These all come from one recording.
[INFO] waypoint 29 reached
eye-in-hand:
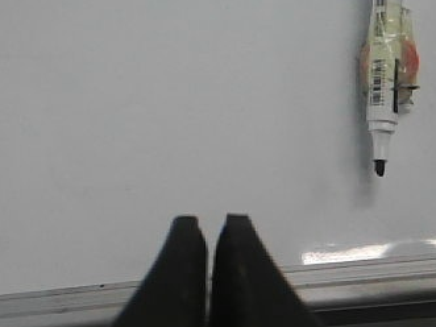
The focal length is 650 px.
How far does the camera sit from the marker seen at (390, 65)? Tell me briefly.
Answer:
Somewhere near 32.3 centimetres.
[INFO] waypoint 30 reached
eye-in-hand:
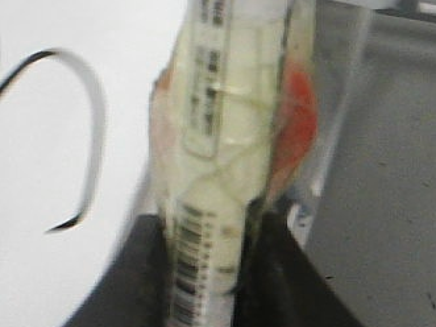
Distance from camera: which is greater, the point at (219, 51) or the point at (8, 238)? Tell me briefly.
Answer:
That's the point at (8, 238).
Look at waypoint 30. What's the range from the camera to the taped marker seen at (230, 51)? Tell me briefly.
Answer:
Roughly 8.1 centimetres.
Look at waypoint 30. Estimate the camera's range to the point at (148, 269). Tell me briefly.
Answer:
9.4 centimetres or so.
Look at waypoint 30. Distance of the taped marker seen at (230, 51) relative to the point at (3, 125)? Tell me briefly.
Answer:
Roughly 19.0 centimetres in a straight line.
